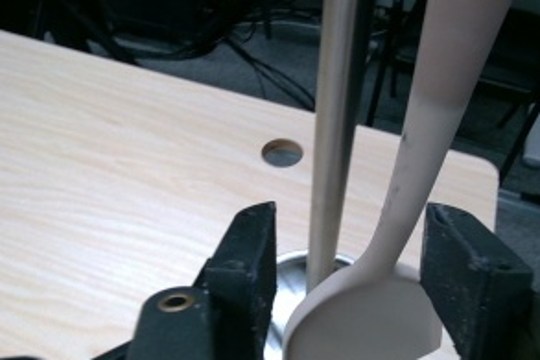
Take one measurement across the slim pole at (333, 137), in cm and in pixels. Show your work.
Real span: about 1.7 cm
Endpoints: (315, 135), (353, 141)
Apparent span = sqrt((353 - 315)^2 + (141 - 135)^2) = 38 px
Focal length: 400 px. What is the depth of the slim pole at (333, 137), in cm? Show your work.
Distance = focal length * real span / apparent span = 400 * 1.7 / 38 = 17.9 cm
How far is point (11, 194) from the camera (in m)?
0.42
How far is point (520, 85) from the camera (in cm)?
98.4
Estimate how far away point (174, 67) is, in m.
1.62
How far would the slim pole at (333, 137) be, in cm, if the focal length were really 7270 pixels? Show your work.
Distance = focal length * real span / apparent span = 7270 * 1.7 / 38 = 325.2 cm
